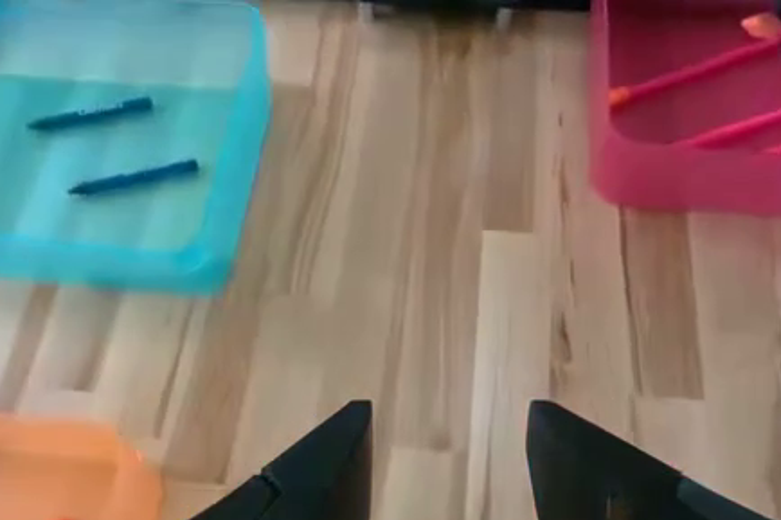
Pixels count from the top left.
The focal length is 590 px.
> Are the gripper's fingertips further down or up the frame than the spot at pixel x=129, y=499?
up
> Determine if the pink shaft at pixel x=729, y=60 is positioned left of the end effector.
no
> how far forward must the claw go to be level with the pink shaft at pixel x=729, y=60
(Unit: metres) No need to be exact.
0.36 metres
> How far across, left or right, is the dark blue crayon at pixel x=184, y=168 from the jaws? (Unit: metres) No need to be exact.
left 0.16 metres
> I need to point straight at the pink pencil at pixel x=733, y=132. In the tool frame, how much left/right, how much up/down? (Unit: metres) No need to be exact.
right 0.21 metres / up 0.05 metres
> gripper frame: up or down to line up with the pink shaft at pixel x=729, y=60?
up
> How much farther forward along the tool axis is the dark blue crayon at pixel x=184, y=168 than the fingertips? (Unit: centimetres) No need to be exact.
31 centimetres
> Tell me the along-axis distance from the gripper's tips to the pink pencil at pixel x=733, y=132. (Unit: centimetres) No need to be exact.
32 centimetres
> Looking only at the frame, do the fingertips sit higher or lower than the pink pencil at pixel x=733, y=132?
lower
